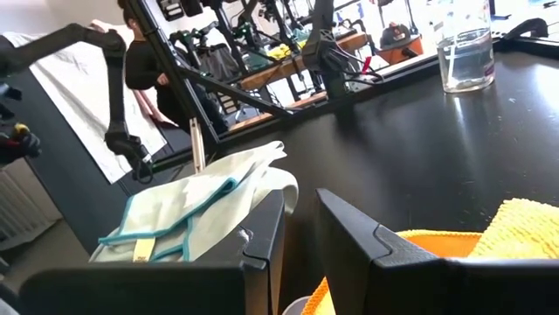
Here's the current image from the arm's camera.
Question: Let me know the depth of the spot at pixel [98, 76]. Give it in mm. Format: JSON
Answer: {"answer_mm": 2915}

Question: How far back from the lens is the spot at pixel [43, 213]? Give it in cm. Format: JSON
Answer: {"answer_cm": 361.4}

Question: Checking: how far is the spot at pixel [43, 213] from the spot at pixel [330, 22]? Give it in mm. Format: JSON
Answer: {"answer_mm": 4442}

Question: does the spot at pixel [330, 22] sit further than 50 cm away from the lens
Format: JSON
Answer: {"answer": true}

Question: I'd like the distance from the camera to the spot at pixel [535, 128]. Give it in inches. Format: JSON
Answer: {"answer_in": 13.8}

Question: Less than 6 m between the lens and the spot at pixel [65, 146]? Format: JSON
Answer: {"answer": true}

